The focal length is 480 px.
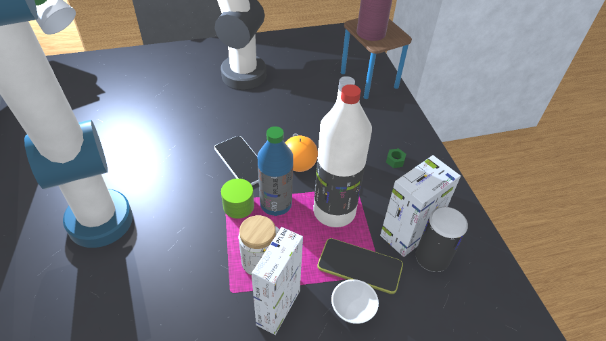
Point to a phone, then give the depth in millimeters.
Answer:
(239, 159), 1057 millimeters

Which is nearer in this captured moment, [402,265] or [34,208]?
[402,265]

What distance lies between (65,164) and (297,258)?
1.302ft

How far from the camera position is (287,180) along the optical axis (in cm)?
90.1

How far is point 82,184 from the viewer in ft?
2.657

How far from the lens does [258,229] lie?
32.15 inches

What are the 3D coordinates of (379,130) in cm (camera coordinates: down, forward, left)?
(-9.5, 114.6, -18.4)

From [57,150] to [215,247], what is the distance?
0.331 metres

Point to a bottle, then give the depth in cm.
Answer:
(341, 160), 80.7 cm

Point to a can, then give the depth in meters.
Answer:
[441, 239], 0.815 meters

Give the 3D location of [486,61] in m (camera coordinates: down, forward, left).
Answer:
(-0.440, 1.925, -0.740)

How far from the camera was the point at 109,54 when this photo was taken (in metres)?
1.311

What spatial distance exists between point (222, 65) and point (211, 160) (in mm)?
307

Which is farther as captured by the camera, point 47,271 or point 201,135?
point 201,135

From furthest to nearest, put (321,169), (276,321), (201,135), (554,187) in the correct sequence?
(554,187) > (201,135) > (321,169) > (276,321)

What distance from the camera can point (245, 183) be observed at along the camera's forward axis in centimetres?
95.6

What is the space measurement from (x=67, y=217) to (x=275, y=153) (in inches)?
16.45

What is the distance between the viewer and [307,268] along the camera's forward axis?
89.0 cm

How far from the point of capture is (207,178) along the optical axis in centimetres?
102.8

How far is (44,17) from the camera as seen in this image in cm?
106.5
